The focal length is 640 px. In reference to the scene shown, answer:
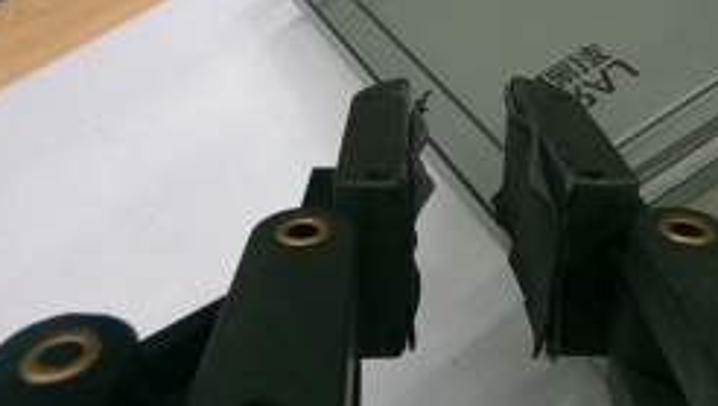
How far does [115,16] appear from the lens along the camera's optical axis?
26.7 centimetres

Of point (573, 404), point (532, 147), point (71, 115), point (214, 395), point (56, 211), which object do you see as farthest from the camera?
point (71, 115)

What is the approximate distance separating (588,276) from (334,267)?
0.115 feet

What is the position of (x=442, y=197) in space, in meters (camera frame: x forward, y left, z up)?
(0.150, -0.020, 0.002)

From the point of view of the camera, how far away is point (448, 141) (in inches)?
6.04

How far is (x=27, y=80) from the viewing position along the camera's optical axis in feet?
0.734

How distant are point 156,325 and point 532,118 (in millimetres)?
104

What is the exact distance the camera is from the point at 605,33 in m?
0.161

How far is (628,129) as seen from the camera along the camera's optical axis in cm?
13.3

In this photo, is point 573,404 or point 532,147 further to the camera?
point 573,404

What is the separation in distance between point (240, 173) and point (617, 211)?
116 mm

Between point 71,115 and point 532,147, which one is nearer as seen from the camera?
point 532,147

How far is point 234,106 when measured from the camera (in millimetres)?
189

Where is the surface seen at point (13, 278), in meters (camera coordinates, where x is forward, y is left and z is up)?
(0.175, 0.089, -0.019)

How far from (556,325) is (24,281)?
0.143 metres

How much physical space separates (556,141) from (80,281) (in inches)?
5.17

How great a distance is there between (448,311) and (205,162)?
8.3 cm

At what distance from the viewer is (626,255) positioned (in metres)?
0.076

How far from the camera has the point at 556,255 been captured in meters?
0.082

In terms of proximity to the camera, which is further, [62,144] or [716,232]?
[62,144]

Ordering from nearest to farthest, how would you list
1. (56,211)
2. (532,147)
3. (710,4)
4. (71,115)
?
(532,147) → (710,4) → (56,211) → (71,115)

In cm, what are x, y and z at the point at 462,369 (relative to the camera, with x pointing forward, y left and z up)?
(12.8, -2.1, -3.3)

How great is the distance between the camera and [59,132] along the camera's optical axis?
20.3 cm
